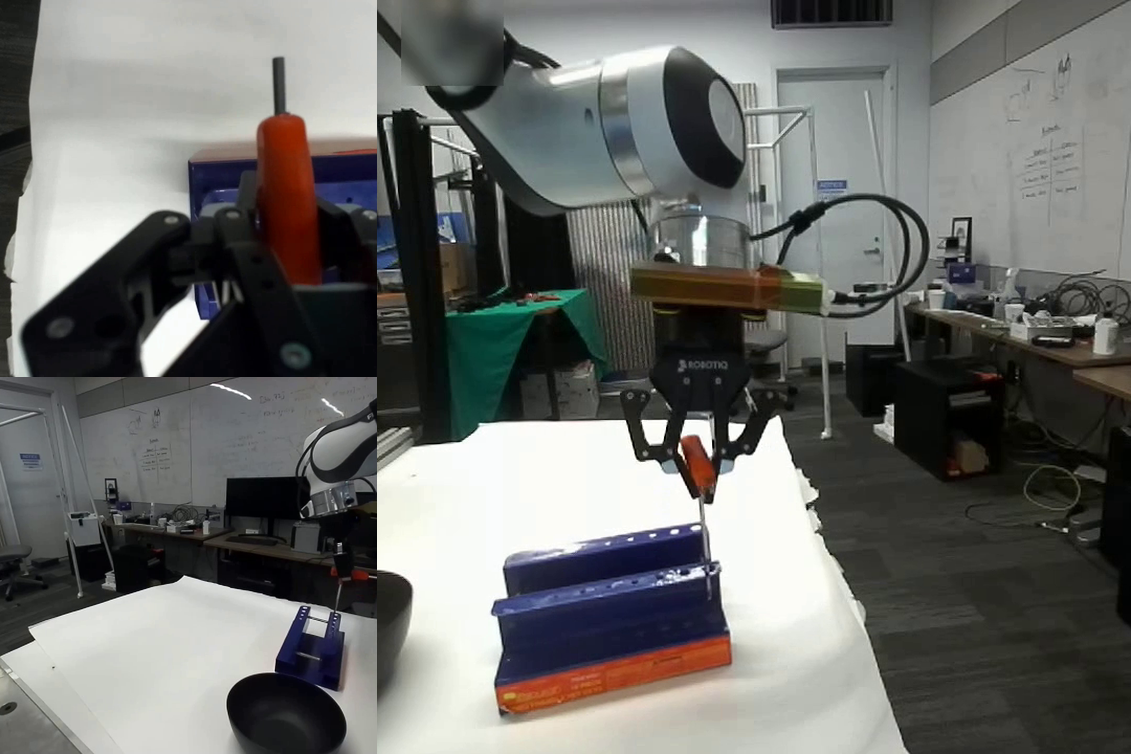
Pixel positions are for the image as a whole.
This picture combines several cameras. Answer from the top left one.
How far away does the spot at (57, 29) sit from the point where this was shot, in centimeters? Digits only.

30.5

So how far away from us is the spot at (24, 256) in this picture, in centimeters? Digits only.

31.6

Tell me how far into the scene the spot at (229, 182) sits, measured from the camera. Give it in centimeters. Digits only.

25.8

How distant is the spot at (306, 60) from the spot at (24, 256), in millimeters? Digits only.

283

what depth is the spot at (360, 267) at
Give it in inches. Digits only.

4.2

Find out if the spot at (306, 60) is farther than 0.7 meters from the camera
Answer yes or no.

No

